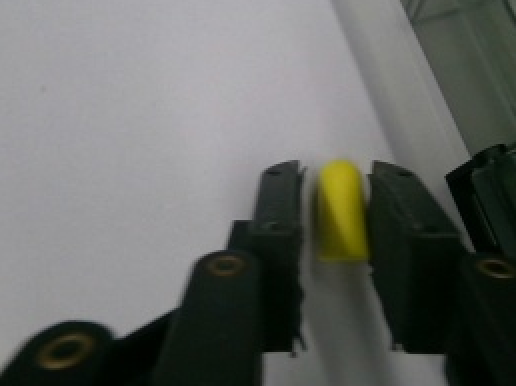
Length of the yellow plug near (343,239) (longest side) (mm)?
21 millimeters
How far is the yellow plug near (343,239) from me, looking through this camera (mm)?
89 millimeters
